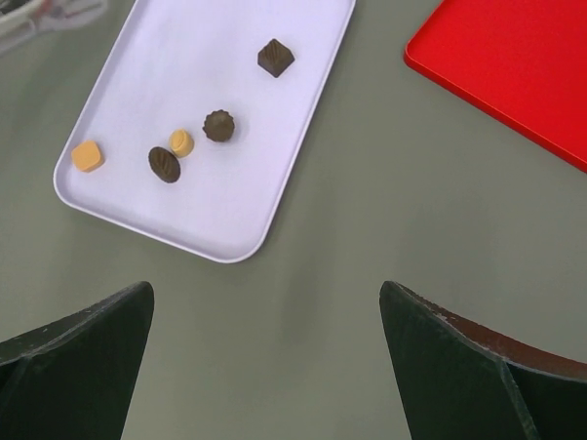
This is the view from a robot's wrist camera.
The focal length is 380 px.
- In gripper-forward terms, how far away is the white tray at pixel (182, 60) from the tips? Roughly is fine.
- 0.31 m
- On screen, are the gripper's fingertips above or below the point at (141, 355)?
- above
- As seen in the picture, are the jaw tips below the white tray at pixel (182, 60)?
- yes
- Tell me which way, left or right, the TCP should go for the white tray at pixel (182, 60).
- left
